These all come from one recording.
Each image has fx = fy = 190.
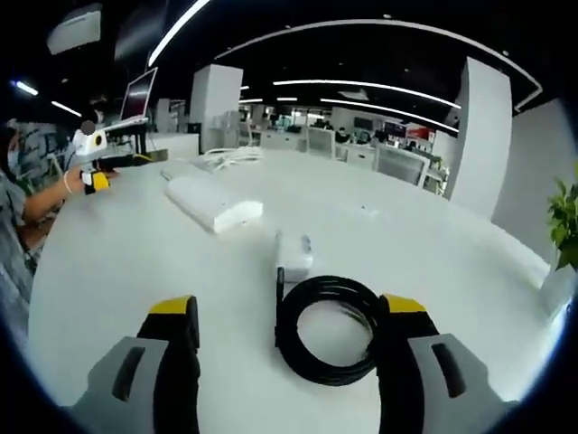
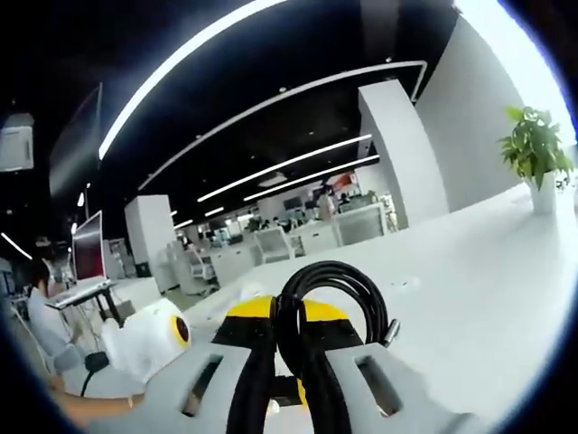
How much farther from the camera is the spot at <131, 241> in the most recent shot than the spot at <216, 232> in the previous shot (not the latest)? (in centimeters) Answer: 330.5 centimetres.
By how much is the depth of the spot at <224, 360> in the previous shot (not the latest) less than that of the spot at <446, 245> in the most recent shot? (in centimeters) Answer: 34.0 centimetres.
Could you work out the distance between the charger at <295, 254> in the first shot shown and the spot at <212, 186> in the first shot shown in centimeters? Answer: 23.2 centimetres.
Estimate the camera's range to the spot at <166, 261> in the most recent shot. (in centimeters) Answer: 361.2 centimetres.
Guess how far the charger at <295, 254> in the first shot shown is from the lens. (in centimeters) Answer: 16.9 centimetres.
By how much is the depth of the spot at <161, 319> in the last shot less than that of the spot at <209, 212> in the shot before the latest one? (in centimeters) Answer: 14.4 centimetres.
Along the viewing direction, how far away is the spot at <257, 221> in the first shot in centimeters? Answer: 28.9 centimetres.
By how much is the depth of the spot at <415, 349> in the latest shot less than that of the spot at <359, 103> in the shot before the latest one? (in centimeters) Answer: 407.9 centimetres.
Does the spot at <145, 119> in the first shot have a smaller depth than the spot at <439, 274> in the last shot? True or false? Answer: False.
